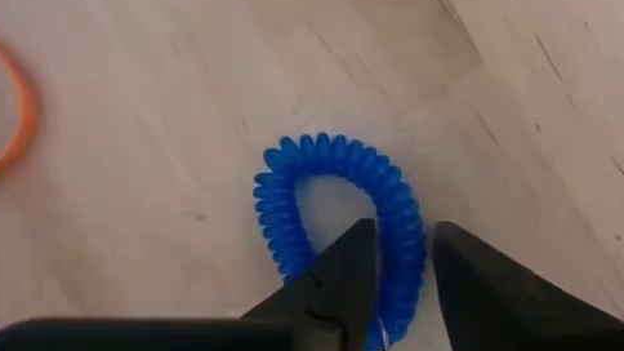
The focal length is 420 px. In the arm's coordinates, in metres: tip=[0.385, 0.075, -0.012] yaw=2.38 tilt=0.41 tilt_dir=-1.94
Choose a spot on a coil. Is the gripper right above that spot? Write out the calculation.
Coil: at (402, 267)
Spot straight below the gripper: (413, 234)
Gap right in the image ≈ -0.002 m
Gap up in the image ≈ -0.007 m
Image right, in the arm's axes = (cos(yaw), sin(yaw)) = (cos(2.38), sin(2.38)) = (-0.724, 0.690)
Image up, in the arm's axes = (-sin(yaw), cos(yaw)) = (-0.690, -0.724)
Move = gap right · image right + gap up · image up = -0.002 · (-0.724, 0.690) + (-0.007) · (-0.690, -0.724) = (0.006, 0.004) m
Target = tip + move = (0.385, 0.075) + (0.006, 0.004) = (0.391, 0.079) m
Distance to move = √(0.006² + 0.004²) = 0.007 m
Lined up (within 0.02 m)? 0.007 < 0.02, so yes
